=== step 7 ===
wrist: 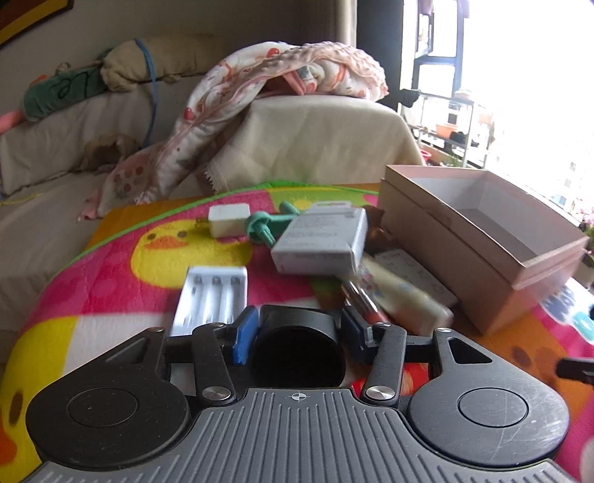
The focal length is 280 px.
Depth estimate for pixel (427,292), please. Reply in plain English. About 209 millimeters from the camera.
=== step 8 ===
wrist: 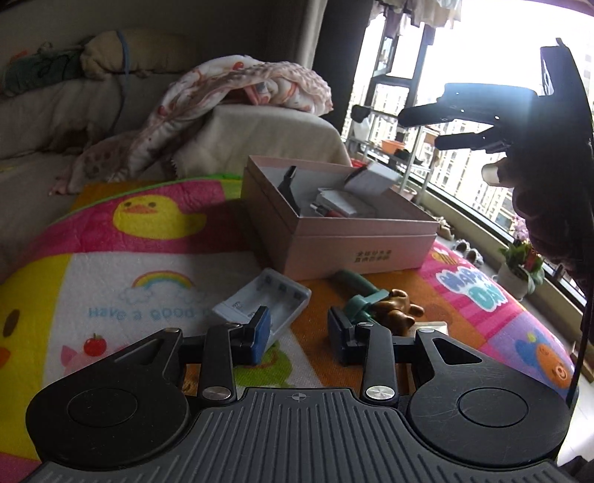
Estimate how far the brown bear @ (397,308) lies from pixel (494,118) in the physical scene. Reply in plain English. Straight line: 172 millimeters.
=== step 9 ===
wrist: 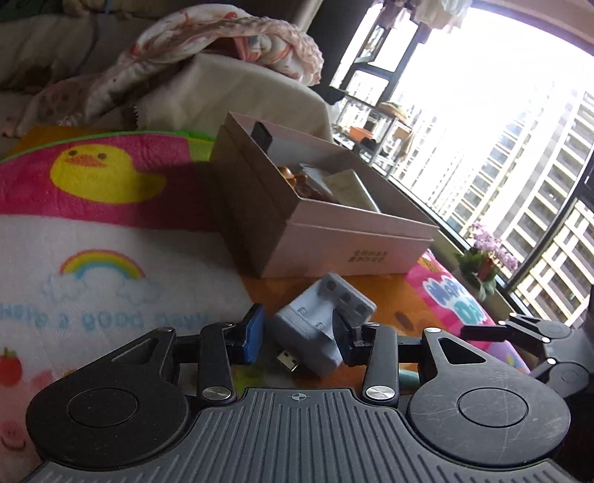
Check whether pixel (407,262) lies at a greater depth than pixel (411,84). Nope
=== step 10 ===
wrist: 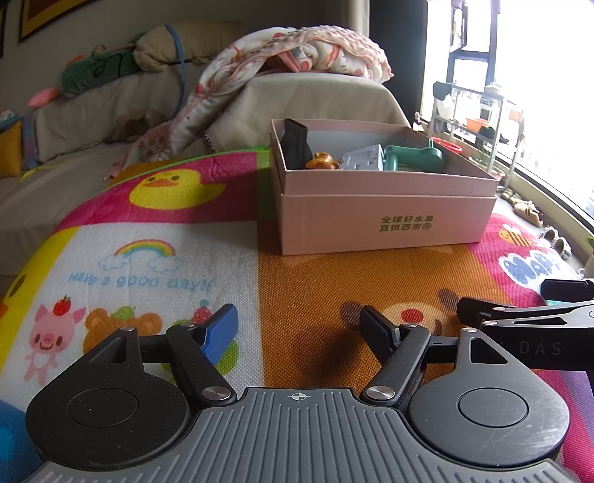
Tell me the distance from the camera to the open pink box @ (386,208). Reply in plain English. Maybe 196 millimeters.
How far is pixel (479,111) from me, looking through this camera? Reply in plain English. Looks like 1972 millimeters.
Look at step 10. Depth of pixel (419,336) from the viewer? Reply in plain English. Around 87 millimeters.
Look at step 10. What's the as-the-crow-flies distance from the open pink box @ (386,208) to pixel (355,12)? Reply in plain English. I'd say 741 millimeters.
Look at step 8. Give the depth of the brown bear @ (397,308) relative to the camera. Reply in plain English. I'd say 212 millimeters.
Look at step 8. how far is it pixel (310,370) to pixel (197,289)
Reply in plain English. About 115 millimeters, straight-line.
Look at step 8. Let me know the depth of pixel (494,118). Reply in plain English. 154 millimeters from the camera.
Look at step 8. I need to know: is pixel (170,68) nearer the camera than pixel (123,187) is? Nope
